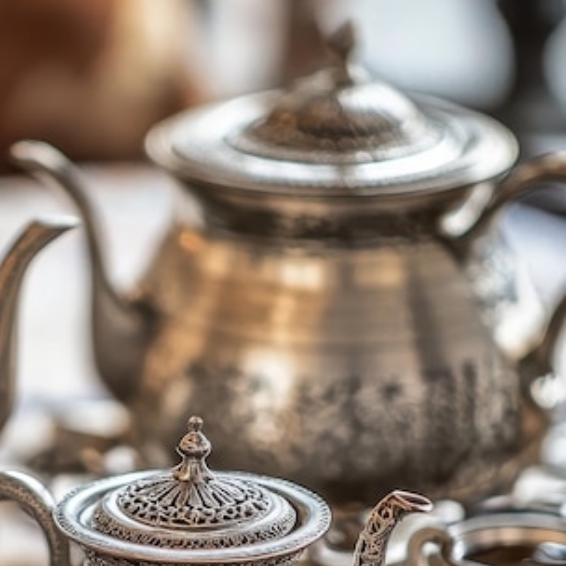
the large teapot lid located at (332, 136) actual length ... 0.14 metres.
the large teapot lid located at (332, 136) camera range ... 1.21 metres.
